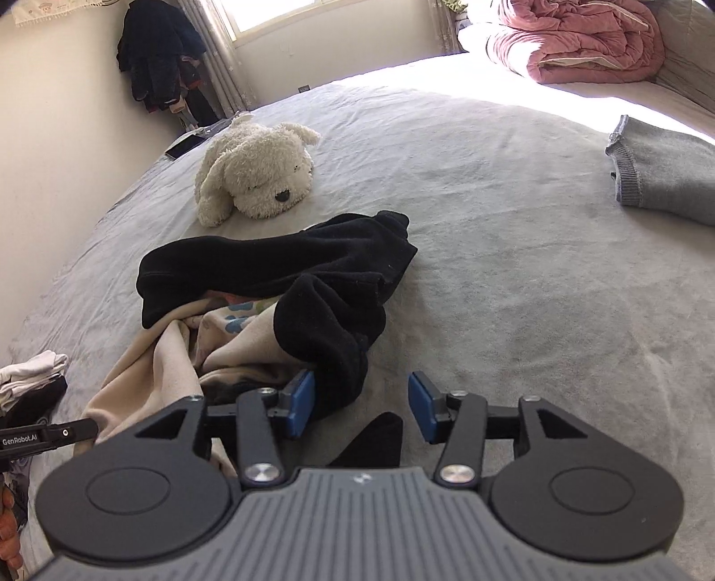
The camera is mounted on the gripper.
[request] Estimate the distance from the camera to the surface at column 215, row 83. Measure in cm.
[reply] around 188.7 cm
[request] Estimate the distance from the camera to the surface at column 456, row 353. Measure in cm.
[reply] around 21.8 cm
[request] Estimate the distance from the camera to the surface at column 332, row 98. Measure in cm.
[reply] around 90.3 cm
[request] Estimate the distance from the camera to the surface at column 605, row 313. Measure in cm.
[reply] around 19.4 cm
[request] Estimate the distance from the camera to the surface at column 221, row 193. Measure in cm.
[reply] around 45.6 cm
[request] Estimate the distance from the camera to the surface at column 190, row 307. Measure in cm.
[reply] around 28.5 cm
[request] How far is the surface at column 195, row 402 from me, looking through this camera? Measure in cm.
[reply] around 8.4 cm
